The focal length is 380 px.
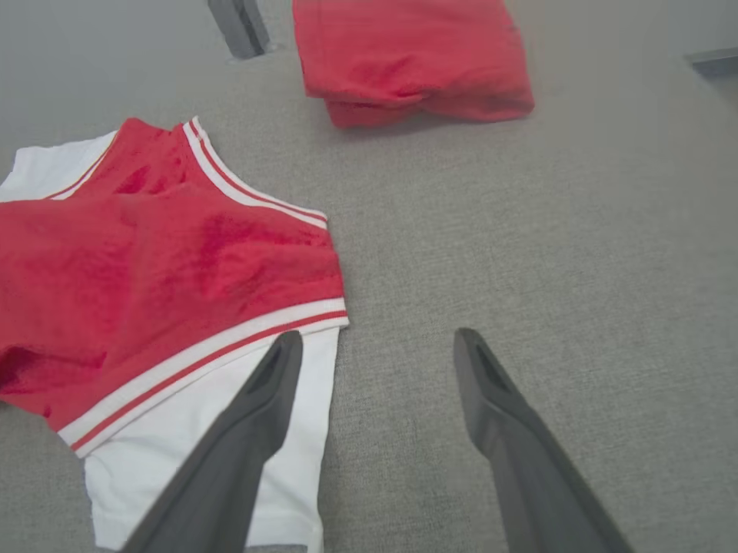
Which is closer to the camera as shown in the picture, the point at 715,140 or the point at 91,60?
the point at 715,140

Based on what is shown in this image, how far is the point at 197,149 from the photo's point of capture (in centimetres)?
29.6

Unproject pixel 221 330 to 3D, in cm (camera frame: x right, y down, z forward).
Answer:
(-7.8, 2.9, 20.2)

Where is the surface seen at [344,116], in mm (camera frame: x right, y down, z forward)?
(-17, -112, 267)

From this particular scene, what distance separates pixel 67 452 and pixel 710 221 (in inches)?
14.68

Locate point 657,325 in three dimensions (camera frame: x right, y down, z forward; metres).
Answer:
(0.138, 0.023, 0.179)

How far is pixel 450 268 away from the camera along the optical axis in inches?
8.43

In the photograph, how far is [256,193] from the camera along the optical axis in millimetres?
267

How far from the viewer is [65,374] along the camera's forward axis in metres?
0.207

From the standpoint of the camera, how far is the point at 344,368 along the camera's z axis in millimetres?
199

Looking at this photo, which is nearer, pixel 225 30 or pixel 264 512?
pixel 264 512

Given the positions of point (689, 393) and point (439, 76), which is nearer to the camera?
point (689, 393)

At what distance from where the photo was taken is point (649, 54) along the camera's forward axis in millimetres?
289

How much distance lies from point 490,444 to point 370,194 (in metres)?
0.196

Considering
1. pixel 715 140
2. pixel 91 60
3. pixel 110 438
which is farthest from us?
pixel 91 60

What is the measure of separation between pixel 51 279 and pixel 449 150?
0.260 metres

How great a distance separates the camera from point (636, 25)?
310mm

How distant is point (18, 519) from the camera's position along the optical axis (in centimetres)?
19.5

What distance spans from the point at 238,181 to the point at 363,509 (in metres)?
0.221

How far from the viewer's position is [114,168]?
30.2 cm

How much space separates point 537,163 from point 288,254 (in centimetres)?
16.7

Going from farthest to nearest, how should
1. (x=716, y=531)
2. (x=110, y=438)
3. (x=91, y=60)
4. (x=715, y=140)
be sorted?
(x=91, y=60) → (x=715, y=140) → (x=110, y=438) → (x=716, y=531)

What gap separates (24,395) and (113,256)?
8.8 cm
